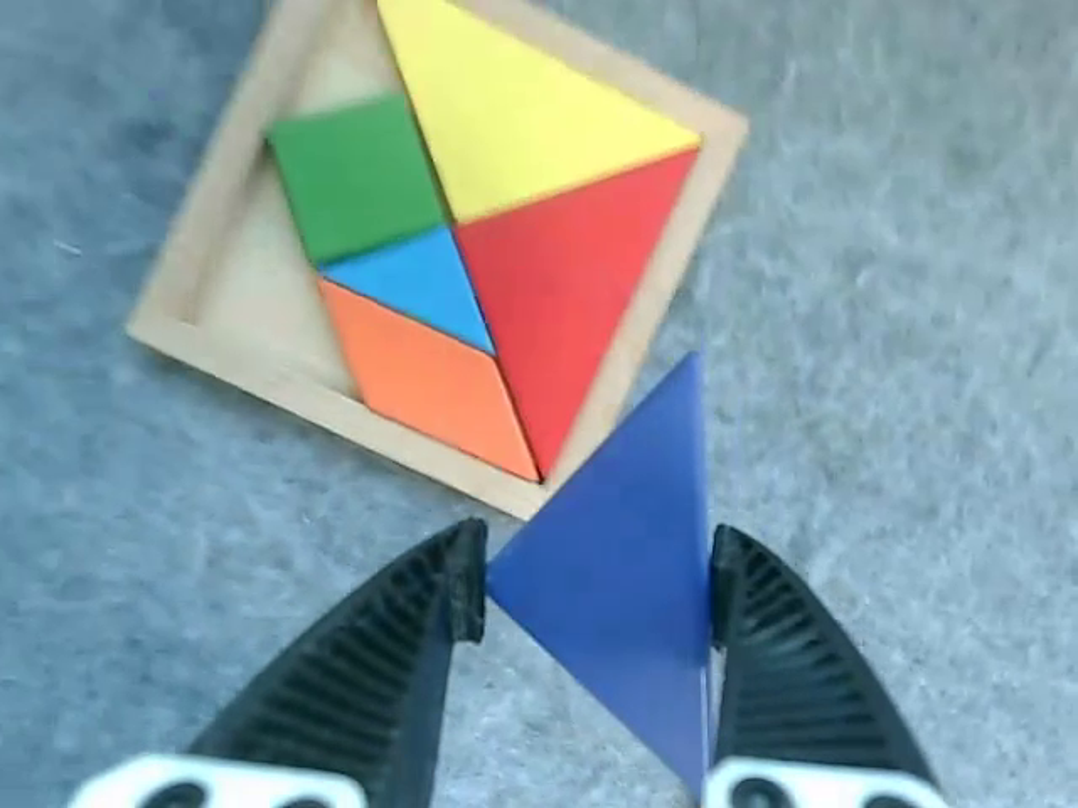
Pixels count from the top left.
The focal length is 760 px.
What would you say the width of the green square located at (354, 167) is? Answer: About 0.035 metres.
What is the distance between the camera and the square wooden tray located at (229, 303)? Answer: I'd say 0.196 metres.
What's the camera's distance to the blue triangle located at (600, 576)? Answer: Approximately 0.112 metres.
